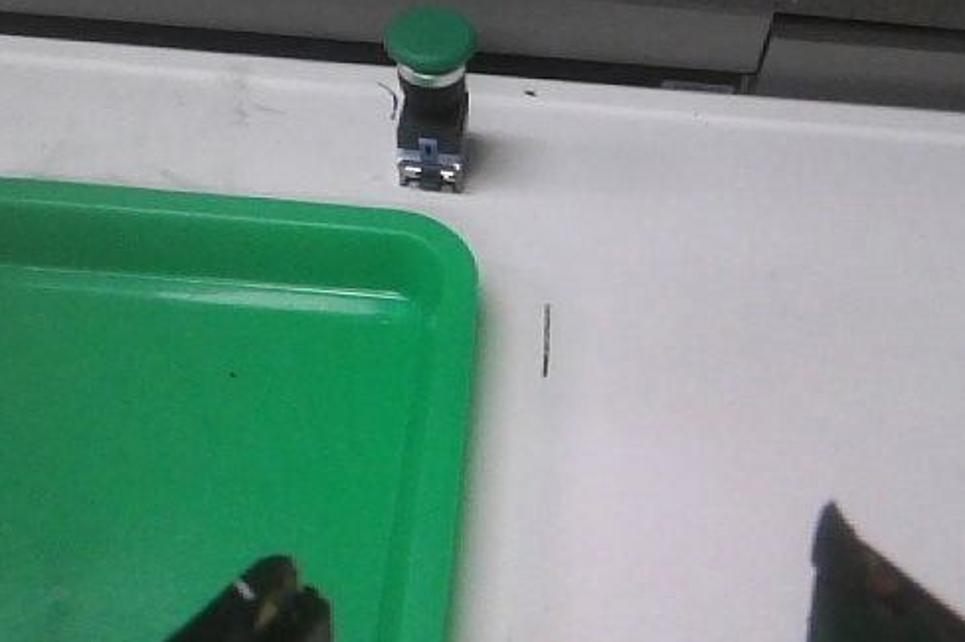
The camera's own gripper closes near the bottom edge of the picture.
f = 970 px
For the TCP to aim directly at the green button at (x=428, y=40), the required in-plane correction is 5 centimetres left and 5 centimetres up.
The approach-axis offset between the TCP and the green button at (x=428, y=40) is 32 centimetres.
